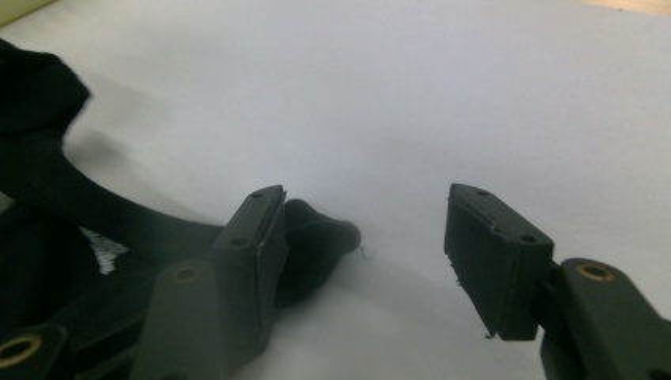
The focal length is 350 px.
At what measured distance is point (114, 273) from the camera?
11.9 cm

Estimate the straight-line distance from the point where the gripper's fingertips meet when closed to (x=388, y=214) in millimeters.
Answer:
45

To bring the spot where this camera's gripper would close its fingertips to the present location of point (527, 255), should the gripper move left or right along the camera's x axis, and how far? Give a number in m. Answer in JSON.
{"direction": "right", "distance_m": 0.031}

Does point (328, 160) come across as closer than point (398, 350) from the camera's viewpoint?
No

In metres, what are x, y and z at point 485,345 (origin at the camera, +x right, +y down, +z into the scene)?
(0.053, 0.055, 0.120)

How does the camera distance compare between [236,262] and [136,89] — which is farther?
[136,89]

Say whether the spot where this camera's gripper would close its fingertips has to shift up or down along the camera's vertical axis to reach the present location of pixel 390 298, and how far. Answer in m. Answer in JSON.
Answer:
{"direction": "down", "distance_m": 0.035}

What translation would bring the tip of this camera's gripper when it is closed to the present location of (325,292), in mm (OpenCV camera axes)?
(-13, 34, 23)

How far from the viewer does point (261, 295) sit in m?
0.068

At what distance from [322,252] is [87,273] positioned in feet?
0.276

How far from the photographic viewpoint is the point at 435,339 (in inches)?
4.82

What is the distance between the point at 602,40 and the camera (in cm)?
21.6

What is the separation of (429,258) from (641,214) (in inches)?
3.70

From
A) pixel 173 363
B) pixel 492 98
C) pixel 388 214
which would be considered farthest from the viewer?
pixel 492 98

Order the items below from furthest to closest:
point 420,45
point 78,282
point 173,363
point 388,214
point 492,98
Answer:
point 420,45 > point 492,98 > point 388,214 > point 78,282 > point 173,363

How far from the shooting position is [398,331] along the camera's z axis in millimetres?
125

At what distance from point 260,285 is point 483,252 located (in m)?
0.052

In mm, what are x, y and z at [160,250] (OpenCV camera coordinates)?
(-60, 21, 117)

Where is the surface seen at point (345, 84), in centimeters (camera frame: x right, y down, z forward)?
(0.7, -6.4, 21.0)

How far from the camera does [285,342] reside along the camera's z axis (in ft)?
0.412

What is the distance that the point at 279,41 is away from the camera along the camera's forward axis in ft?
0.798

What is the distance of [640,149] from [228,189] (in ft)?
0.660

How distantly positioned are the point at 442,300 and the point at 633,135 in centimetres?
13.5

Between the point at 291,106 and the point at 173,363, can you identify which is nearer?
the point at 173,363

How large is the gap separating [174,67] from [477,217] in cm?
22.9

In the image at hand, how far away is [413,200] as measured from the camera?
0.518 ft

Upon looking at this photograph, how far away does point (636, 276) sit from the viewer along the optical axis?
5.14 inches
